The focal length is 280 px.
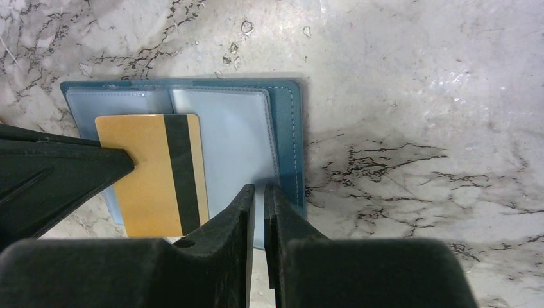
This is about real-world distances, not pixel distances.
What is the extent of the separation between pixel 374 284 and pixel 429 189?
0.353 feet

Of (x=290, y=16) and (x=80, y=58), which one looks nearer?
(x=290, y=16)

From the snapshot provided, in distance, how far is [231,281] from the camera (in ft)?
0.22

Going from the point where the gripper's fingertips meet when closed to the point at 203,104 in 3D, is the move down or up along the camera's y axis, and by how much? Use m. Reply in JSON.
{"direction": "up", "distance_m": 0.045}

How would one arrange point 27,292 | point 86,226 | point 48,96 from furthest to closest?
point 86,226, point 48,96, point 27,292

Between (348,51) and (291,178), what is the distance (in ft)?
0.21

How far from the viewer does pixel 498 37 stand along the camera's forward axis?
3.65 inches

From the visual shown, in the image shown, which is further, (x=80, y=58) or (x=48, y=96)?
(x=48, y=96)

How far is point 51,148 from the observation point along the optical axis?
0.14 metres

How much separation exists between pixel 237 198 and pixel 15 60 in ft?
0.70

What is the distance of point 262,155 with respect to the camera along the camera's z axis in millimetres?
144

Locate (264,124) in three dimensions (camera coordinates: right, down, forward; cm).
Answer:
(-0.5, -1.5, 13.6)

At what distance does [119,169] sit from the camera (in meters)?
0.15

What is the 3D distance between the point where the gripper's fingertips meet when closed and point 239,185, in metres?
0.01

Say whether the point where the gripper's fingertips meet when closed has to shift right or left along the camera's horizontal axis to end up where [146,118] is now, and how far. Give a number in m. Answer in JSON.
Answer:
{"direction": "left", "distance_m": 0.061}

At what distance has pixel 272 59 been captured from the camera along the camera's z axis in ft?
0.42

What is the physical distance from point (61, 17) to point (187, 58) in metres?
0.10

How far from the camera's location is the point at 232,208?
106mm

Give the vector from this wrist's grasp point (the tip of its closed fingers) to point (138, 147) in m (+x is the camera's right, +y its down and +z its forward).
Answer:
(-0.069, -0.023, 0.005)

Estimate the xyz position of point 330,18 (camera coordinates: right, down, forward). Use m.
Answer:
(0.023, -0.055, 0.111)

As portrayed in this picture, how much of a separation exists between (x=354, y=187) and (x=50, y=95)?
0.734ft

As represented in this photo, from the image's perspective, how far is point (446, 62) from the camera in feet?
0.33

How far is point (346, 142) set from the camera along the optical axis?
0.13 metres

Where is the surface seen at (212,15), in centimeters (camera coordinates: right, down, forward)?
(-2.9, -6.6, 13.0)

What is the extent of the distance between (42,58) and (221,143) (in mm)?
152

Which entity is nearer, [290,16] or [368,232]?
[290,16]

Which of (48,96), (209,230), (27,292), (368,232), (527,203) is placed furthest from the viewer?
(48,96)
